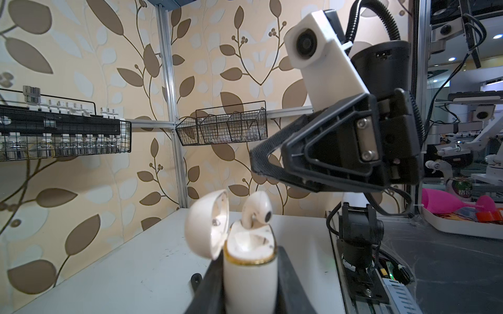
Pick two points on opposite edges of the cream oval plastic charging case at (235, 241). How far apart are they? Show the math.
Real span: about 3.7 cm
Edge pixels: (191, 206), (261, 263)
Span in pixels = sqrt((261 - 191)^2 + (263 - 206)^2) = 90 px
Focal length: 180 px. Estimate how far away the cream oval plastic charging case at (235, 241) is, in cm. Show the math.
Distance = focal length * real span / span in pixels = 180 * 3.7 / 90 = 7.4 cm
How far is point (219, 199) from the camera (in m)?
0.090
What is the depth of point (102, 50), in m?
0.623
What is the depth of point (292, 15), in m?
0.701
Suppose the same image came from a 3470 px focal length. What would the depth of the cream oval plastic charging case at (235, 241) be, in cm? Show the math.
Distance = focal length * real span / span in pixels = 3470 * 3.7 / 90 = 142.7 cm
